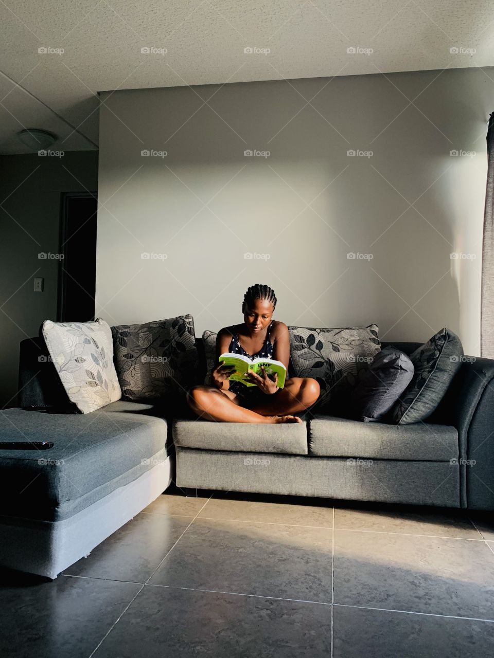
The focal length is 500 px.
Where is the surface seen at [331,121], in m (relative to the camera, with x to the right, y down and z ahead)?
(0.58, -1.42, 3.44)

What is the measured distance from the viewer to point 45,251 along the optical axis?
501cm

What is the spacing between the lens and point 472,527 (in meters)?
2.24

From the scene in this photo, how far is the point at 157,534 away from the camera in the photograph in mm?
2096

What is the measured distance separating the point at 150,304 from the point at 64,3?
1.85 m

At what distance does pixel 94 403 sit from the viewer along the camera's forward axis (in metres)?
2.69

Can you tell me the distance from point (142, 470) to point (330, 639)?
46.0 inches

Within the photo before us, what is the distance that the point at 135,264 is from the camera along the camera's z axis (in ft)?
12.1

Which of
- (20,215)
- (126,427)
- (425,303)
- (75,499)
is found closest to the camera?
(75,499)

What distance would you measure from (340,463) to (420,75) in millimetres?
2594

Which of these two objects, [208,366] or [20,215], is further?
[20,215]

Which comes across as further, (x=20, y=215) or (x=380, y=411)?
(x=20, y=215)

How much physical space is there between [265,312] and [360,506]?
1.09 meters

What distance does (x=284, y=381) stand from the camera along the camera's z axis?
257 cm

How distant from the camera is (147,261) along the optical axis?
3.66 metres

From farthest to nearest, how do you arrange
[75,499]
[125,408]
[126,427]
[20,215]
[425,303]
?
1. [20,215]
2. [425,303]
3. [125,408]
4. [126,427]
5. [75,499]

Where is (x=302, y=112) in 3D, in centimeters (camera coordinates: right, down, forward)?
(39, -150, 348)

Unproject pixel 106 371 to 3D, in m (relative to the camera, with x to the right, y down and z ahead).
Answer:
(-0.81, 0.25, 2.92)

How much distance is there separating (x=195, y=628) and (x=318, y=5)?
292cm

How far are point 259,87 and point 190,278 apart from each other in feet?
4.69

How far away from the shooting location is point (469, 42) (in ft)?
9.73

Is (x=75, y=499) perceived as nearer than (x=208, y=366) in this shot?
Yes

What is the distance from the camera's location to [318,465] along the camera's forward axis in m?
2.43
